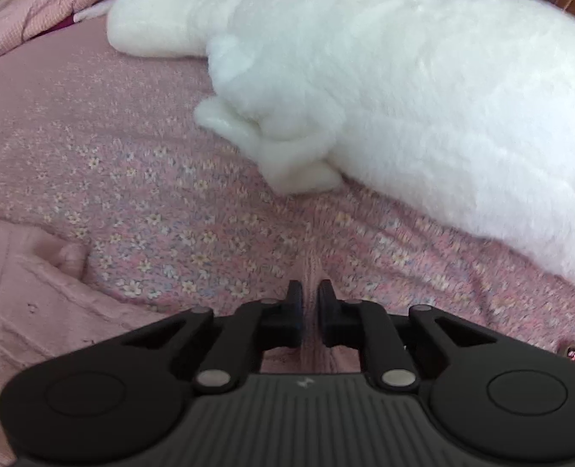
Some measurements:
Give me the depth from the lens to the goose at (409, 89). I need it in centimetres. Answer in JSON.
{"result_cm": 14.5}

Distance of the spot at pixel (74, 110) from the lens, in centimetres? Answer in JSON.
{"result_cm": 27.4}

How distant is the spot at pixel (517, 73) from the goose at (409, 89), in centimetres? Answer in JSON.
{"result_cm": 6.6}

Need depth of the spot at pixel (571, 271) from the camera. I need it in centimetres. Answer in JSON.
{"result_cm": 15.4}

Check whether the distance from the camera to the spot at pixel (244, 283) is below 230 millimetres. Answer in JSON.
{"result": true}

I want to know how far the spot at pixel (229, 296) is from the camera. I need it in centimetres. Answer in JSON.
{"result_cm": 16.5}

